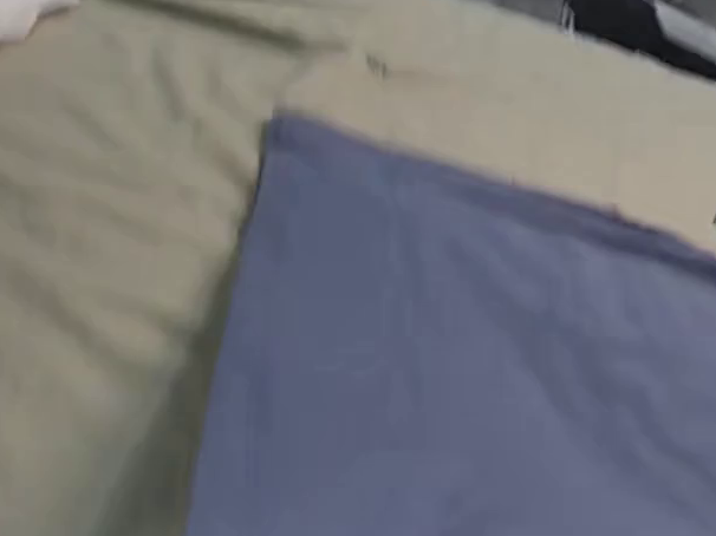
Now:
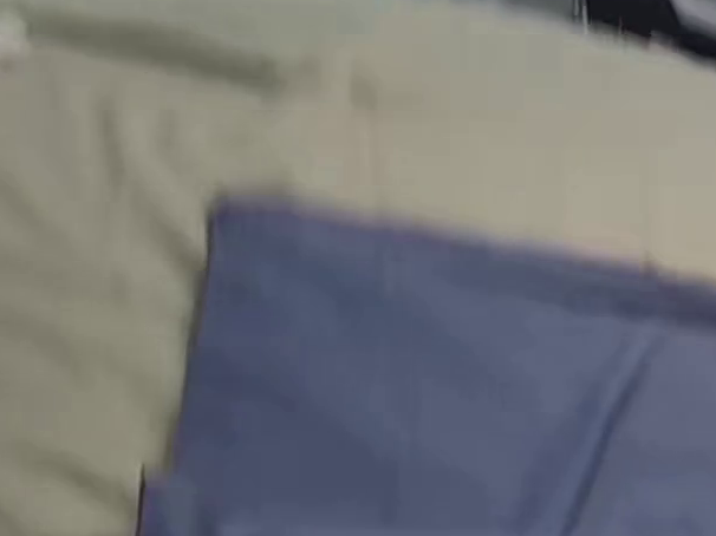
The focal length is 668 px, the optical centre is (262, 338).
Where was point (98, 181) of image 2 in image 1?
[159, 111]
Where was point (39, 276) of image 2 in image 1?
[117, 178]
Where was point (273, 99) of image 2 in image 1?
[303, 62]
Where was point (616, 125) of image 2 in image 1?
[593, 110]
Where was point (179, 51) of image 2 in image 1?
[216, 16]
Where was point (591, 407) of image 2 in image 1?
[567, 312]
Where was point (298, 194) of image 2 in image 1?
[327, 135]
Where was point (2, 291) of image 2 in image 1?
[86, 186]
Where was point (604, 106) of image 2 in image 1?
[584, 94]
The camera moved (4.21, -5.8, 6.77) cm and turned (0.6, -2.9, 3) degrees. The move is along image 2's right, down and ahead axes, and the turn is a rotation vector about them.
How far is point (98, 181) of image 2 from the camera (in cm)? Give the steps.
Match in image 1: (159, 111)
Lens distortion: too large to triangulate
Estimated depth ≈ 40.1 cm
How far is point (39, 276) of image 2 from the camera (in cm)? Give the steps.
Match in image 1: (117, 178)
Lens distortion: too large to triangulate
Estimated depth ≈ 33.5 cm
